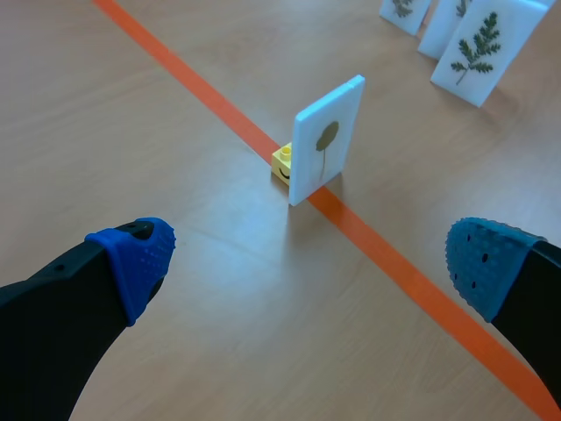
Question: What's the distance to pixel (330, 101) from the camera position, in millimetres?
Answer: Somewhere near 198 millimetres.

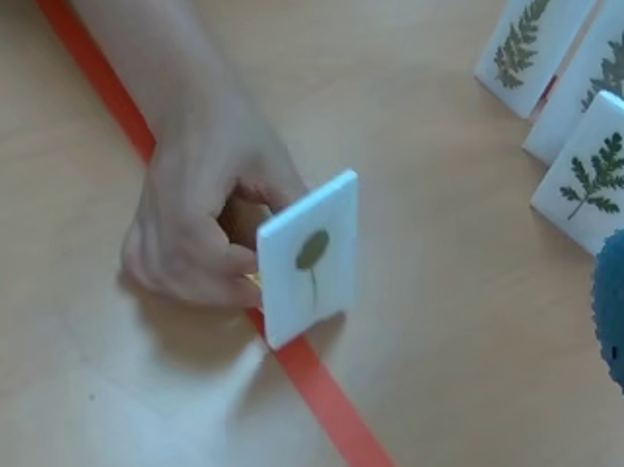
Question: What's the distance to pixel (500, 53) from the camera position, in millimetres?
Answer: Somewhere near 556 millimetres.

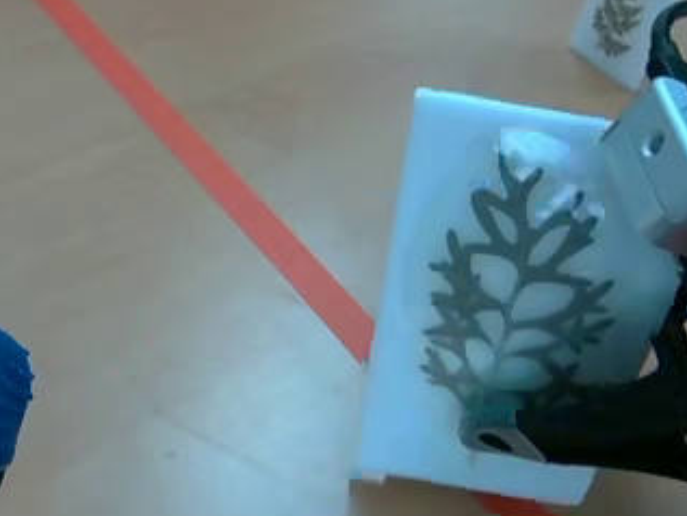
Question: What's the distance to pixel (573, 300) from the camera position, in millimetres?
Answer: Somewhere near 264 millimetres.

